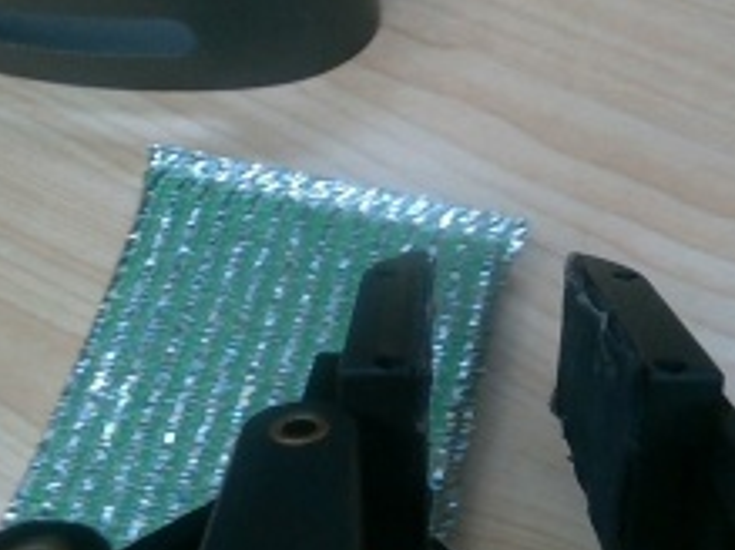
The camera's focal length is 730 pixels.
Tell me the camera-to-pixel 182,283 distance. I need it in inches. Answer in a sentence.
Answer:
The distance from the camera to pixel 182,283 is 6.5 inches.
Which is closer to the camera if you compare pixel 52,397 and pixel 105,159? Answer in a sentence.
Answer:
Depth-wise, of pixel 52,397 and pixel 105,159, the nearer is pixel 52,397.
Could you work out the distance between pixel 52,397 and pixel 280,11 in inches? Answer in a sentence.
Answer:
Measured point to point, pixel 52,397 and pixel 280,11 are 4.2 inches apart.
